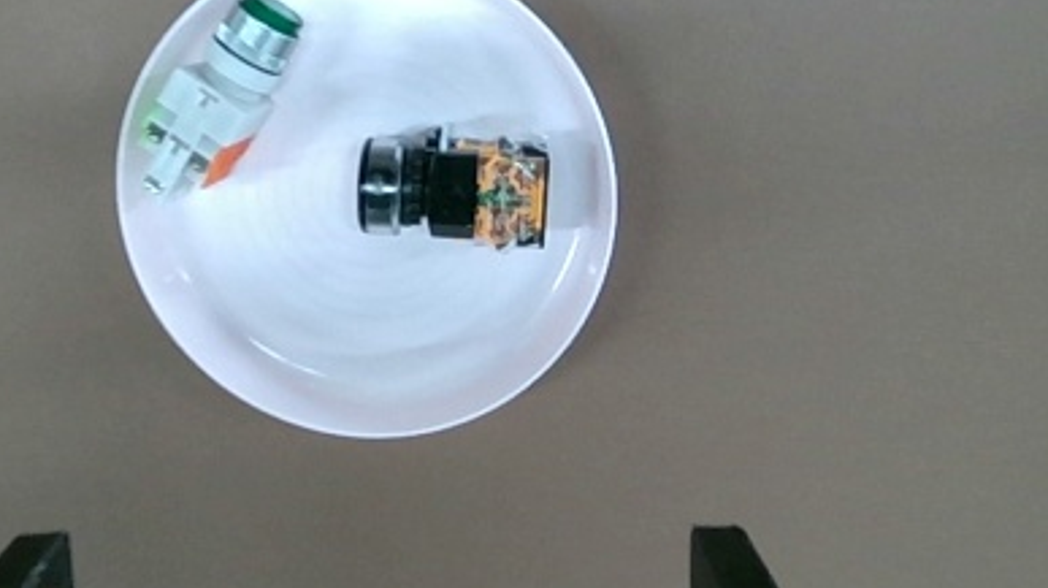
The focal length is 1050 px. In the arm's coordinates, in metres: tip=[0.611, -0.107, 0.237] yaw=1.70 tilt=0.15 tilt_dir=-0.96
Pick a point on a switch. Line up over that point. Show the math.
Switch: pixel (450, 191)
Where the gripper would land: (493, 226)
Offset right in the image: about -0.014 m
Offset up in the image: about 0.013 m
Image right, in the arm's axes = (cos(yaw), sin(yaw)) = (cos(1.70), sin(1.70)) = (-0.129, 0.992)
Image up, in the arm's axes = (-sin(yaw), cos(yaw)) = (-0.992, -0.129)
Move = offset right * image right + offset up * image up = -0.014 * (-0.129, 0.992) + 0.013 * (-0.992, -0.129) = (-0.011, -0.016) m
New position = tip + move = (0.611, -0.107) + (-0.011, -0.016) = (0.600, -0.123) m
Length of the move = sqrt((-0.011)^2 + (-0.016)^2) = 0.019 m
Already lined up (within 0.02 m)? 0.019 < 0.02, so yes
